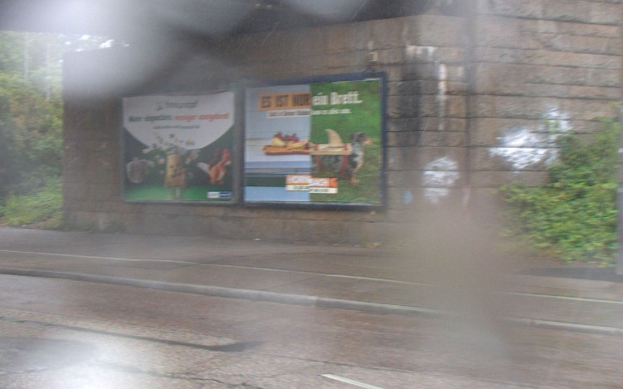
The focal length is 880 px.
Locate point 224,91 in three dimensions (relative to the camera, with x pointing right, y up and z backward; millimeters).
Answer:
(-2060, 2322, -20910)

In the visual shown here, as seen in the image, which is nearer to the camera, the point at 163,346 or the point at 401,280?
the point at 163,346

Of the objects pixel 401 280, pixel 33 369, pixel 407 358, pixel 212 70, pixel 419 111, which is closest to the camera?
pixel 33 369

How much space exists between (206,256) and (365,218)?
3950 millimetres

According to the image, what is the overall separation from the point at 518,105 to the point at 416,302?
7965mm

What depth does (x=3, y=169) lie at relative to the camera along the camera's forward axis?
30.1m

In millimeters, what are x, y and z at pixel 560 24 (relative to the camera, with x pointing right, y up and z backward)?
(5364, 3494, -19051)

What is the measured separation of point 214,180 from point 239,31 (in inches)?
154

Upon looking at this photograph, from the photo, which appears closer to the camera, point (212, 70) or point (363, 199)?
point (363, 199)

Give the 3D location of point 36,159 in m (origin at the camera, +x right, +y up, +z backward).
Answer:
(-9.44, 1.15, -30.24)

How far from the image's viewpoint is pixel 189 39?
21529 millimetres

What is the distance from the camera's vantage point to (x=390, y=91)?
18.6 meters

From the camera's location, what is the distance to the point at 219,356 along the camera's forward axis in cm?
819

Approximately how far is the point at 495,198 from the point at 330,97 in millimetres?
4106

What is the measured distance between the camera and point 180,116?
21.6 m

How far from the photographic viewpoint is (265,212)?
20405 millimetres

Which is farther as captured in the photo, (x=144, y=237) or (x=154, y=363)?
(x=144, y=237)

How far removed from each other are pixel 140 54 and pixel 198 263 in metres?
8.16

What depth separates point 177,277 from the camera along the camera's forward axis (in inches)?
560

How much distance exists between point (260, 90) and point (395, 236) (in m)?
4.62

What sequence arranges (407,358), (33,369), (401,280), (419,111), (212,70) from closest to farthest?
(33,369)
(407,358)
(401,280)
(419,111)
(212,70)

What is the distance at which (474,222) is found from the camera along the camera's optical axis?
1812 centimetres

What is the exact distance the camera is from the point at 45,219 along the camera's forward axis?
25766 millimetres
